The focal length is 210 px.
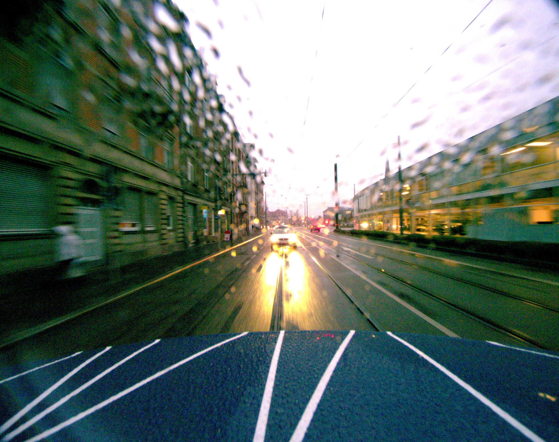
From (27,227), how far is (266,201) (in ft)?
213

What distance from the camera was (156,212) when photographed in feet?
37.7

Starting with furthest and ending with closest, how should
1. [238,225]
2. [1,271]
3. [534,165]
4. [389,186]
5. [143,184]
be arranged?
[238,225] → [389,186] → [534,165] → [143,184] → [1,271]

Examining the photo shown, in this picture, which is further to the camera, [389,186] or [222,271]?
[389,186]

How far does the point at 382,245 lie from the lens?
14.5 meters

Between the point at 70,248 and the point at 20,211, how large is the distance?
1.64 metres

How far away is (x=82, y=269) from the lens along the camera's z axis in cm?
564

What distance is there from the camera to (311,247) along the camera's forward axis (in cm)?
1496

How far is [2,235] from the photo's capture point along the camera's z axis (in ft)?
17.6

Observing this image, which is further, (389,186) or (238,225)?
(238,225)

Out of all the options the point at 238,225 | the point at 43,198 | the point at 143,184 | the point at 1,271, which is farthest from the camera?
the point at 238,225

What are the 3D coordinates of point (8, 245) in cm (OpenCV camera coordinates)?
(-679, 61, 530)

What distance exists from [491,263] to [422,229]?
2490cm

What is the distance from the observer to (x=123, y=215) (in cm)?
938

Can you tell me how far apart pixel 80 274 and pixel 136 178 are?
5473 millimetres

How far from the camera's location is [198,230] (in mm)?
16619

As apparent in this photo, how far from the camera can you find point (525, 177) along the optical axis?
11.0m

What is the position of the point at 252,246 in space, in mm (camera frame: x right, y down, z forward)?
(-2257, 2118, 17245)

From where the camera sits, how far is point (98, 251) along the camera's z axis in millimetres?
8125

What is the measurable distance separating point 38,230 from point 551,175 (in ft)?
68.0

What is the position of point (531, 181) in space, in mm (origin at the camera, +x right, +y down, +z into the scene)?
(13191, -2041, 10709)

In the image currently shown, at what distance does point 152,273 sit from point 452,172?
68.2ft

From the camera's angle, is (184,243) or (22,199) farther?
(184,243)
